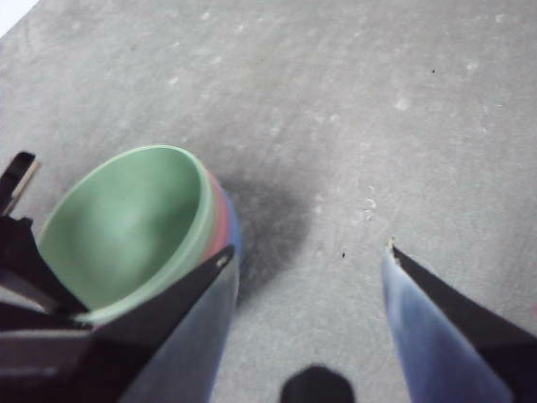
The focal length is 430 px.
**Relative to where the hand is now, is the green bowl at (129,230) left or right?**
left

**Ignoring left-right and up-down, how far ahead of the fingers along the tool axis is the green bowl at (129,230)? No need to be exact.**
23 centimeters

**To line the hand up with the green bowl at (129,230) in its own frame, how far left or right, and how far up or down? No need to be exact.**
left: 16 centimeters, down: 12 centimeters

